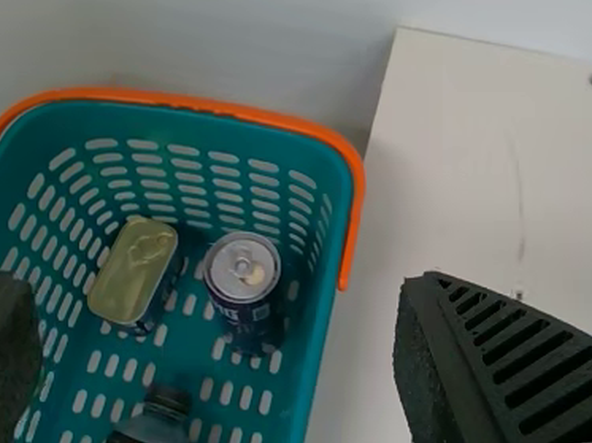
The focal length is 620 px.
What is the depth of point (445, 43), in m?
0.534
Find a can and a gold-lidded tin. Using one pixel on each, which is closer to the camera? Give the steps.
Can: at (243, 259), depth ~ 44.5 cm
Gold-lidded tin: at (129, 291), depth ~ 55.1 cm
Compare the depths: 44.5 < 55.1
Answer: can
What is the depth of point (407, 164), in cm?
48.6
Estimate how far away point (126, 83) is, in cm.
72.9
